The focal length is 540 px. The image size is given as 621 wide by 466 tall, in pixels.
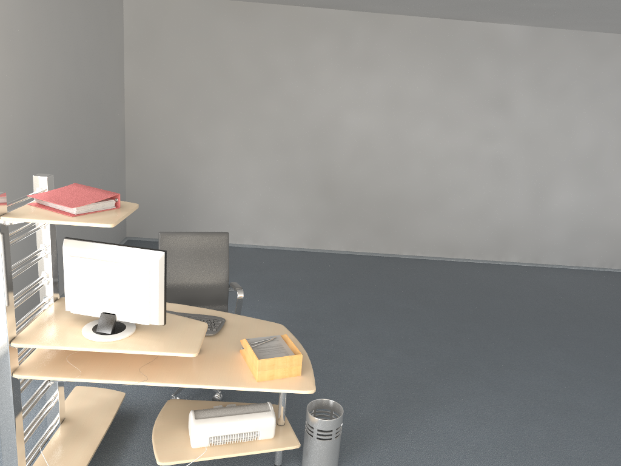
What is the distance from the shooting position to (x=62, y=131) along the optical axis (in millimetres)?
4843

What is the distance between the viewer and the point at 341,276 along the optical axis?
245 inches

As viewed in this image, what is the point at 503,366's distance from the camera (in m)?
4.44

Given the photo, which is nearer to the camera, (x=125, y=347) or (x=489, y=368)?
(x=125, y=347)

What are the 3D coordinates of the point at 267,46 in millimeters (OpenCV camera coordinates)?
(-511, -2229, 6429)

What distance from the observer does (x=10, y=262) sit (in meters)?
2.38

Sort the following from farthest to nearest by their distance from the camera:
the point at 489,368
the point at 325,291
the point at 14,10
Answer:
the point at 325,291
the point at 489,368
the point at 14,10

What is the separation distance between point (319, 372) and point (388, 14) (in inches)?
173

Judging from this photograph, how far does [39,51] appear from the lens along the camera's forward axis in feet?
14.1

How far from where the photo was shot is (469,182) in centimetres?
693

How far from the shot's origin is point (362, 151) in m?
6.79

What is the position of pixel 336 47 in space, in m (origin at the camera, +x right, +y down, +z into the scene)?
(0.32, -2.23, 6.45)

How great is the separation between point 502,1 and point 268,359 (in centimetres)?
417

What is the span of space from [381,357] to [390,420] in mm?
873

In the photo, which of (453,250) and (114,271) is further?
(453,250)

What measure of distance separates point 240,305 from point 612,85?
571cm

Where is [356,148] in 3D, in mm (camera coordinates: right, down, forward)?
(585, -1066, 6779)

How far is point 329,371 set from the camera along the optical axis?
414cm

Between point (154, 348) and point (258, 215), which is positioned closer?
point (154, 348)

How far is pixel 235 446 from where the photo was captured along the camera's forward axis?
2.78 meters

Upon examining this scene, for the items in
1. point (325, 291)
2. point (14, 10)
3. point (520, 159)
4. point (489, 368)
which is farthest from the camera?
point (520, 159)

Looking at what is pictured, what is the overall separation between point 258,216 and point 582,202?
167 inches

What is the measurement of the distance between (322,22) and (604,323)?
14.9 ft
